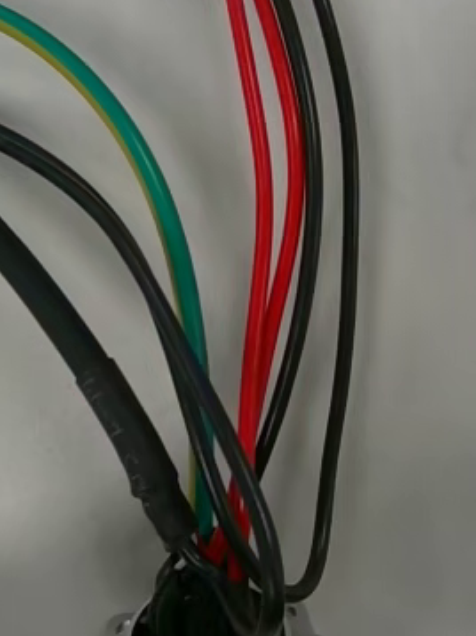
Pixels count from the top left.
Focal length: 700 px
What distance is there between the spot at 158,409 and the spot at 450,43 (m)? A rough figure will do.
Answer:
Best guess: 0.07m.
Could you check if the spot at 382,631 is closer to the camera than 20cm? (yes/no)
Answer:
Yes.
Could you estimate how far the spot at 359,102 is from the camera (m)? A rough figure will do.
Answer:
Around 0.11m.
